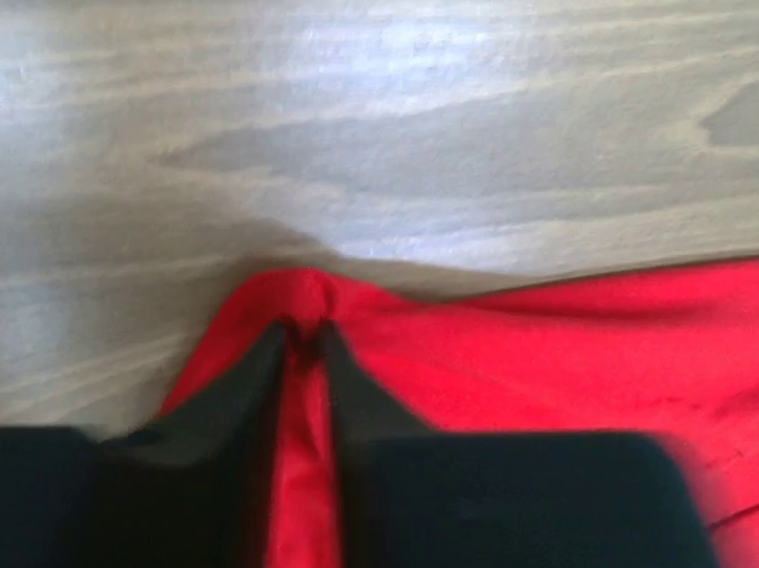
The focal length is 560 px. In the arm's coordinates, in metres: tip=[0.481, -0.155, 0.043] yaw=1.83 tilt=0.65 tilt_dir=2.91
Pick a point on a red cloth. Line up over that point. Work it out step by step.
Red cloth: pixel (661, 350)
Going straight down, the gripper lands at: (290, 317)
Offset right in the image ≈ 0.149 m
Offset up in the image ≈ -0.035 m
Image right, in the arm's axes = (cos(yaw), sin(yaw)) = (cos(1.83), sin(1.83)) = (-0.256, 0.967)
Image up, in the arm's axes = (-sin(yaw), cos(yaw)) = (-0.967, -0.256)
Move = offset right × image right + offset up × image up = 0.149 × (-0.256, 0.967) + (-0.035) × (-0.967, -0.256) = (-0.004, 0.153) m
Target = tip + move = (0.481, -0.155) + (-0.004, 0.153) = (0.477, -0.002) m
Distance to move = √((-0.004)² + 0.153²) = 0.153 m
Lined up to begin with (within 0.02 m)? 0.153 ≥ 0.02, so no
